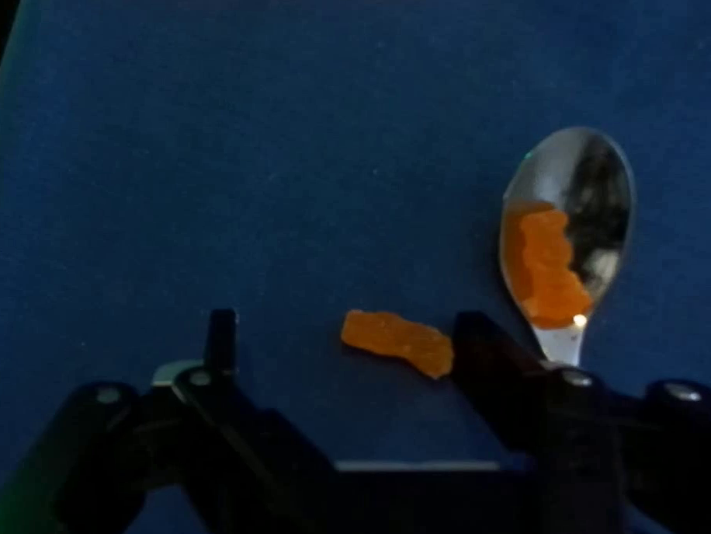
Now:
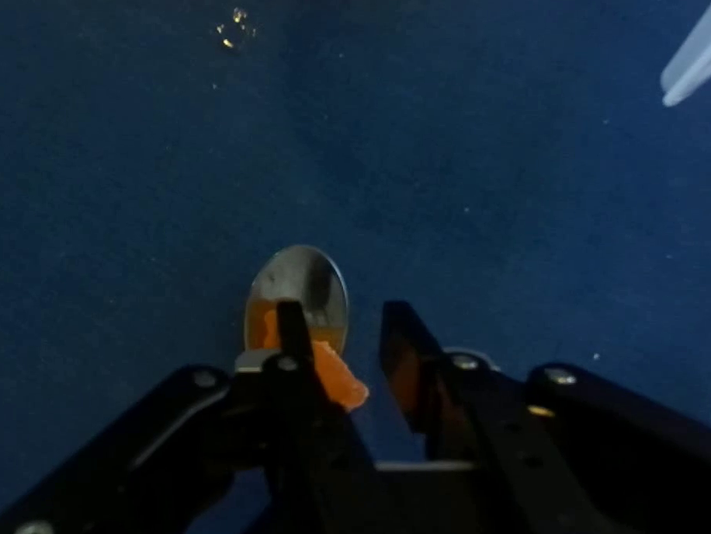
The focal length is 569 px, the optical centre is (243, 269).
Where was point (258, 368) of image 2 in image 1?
on the gripper
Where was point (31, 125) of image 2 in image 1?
[225, 40]
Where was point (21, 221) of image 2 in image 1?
[224, 145]
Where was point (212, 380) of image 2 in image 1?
on the gripper
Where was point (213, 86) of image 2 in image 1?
out of view
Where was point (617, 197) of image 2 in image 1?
out of view
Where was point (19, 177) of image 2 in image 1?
[218, 98]
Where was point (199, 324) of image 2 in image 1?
[435, 240]
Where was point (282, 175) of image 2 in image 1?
[522, 56]
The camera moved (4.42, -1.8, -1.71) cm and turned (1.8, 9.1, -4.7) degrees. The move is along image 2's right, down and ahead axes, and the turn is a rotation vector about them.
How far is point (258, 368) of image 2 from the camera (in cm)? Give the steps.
Same point in image 1: it moves with the camera, so can't triangulate
Estimated depth ≈ 13.0 cm
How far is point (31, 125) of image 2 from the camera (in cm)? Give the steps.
Same point in image 1: (225, 40)
Lens distortion: small
Without the rotation = (225, 40) rotated by (-1.8, -9.1, 4.7) degrees = (153, 53)
Shift in x = 153 - 31 = 122 px
Pixels from centre = 153 - 243 = -90 px
Depth = (focal length * move right - pixels from centre * move ahead) / shift = (569 * 4.42 - (-90) * (-1.71)) / 122 = (2514.98 - 153.9) / 122 = 2361.08 / 122 = 19.4 cm
